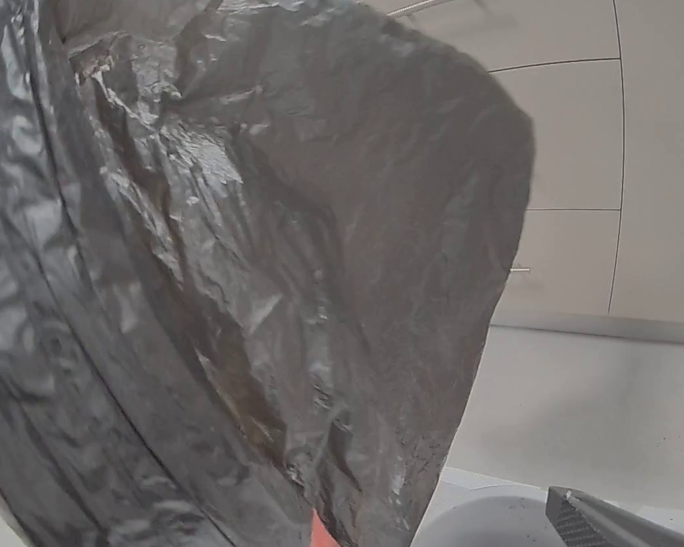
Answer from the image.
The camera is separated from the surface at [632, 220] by 0.413 meters.
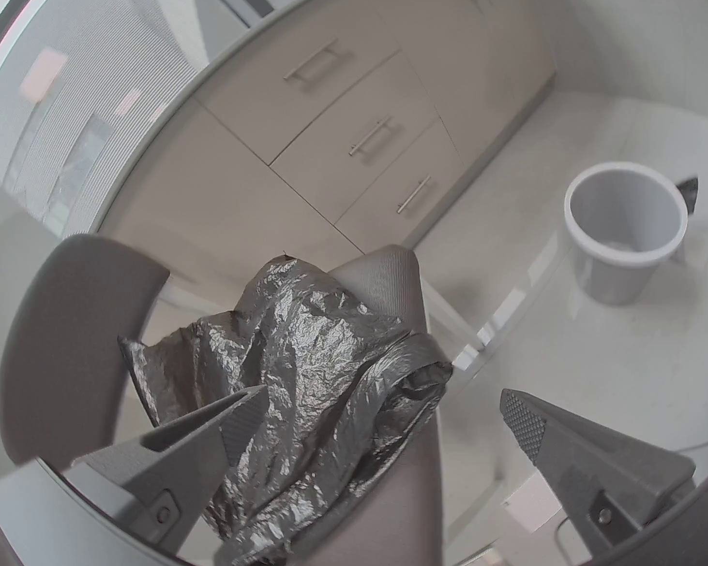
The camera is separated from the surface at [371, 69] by 0.475 meters.
